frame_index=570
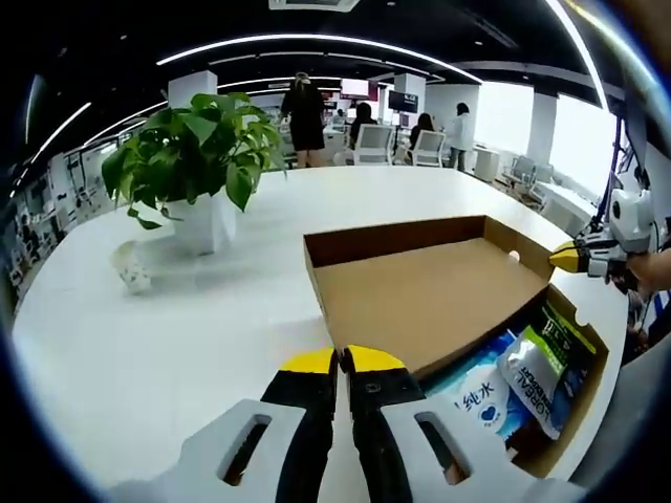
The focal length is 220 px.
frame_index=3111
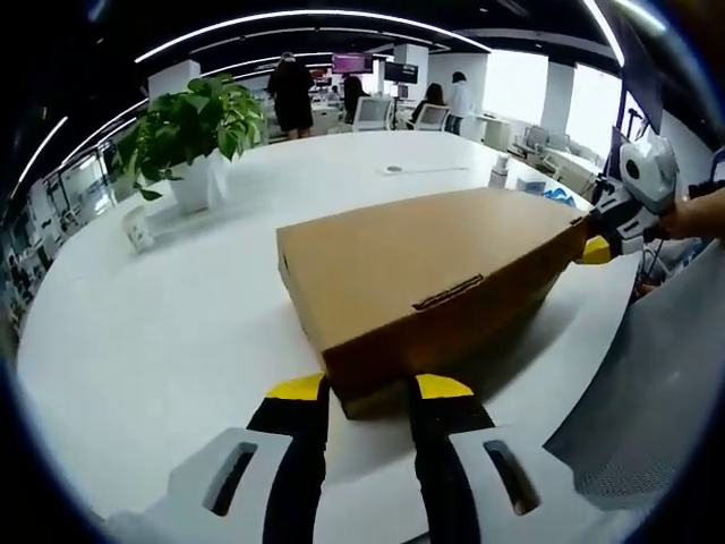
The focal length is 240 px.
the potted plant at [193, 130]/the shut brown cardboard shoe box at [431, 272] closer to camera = the shut brown cardboard shoe box
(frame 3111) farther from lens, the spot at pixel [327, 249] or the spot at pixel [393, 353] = the spot at pixel [327, 249]
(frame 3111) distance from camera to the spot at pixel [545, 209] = 20.0 centimeters
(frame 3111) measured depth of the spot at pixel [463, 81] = 266.1 centimeters
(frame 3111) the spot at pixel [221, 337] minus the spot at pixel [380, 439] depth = 6.1 centimeters
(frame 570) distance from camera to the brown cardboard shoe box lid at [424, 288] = 21.5 centimeters
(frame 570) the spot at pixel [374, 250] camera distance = 26.2 centimeters
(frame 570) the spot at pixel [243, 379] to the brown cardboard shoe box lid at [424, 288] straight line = 22.2 centimeters
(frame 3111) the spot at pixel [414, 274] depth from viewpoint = 11.7 centimeters
